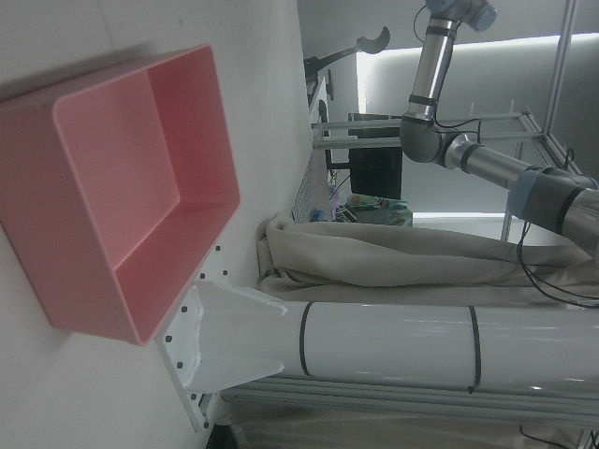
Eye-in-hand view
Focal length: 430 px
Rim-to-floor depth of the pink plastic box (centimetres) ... 9.9
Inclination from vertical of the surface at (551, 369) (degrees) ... 1
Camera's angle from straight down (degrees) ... 78
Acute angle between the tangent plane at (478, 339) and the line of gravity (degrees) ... 1
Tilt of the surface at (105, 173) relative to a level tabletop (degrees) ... 0
